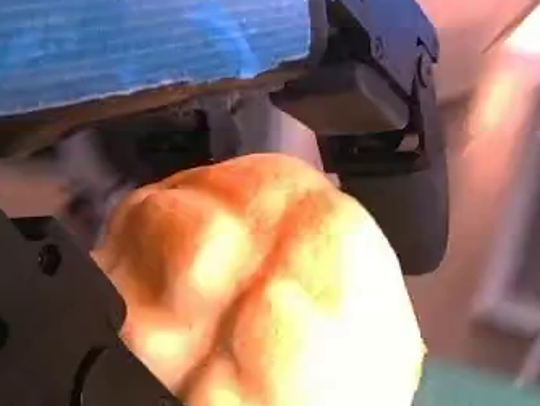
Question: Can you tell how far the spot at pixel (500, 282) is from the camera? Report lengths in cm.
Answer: approx. 153 cm

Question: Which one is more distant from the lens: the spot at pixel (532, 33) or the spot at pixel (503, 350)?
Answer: the spot at pixel (503, 350)

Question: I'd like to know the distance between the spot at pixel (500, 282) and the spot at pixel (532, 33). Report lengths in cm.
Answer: approx. 68 cm

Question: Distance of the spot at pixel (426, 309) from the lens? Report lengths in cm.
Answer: approx. 164 cm

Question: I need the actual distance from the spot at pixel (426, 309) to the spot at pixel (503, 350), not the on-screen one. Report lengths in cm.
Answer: approx. 22 cm

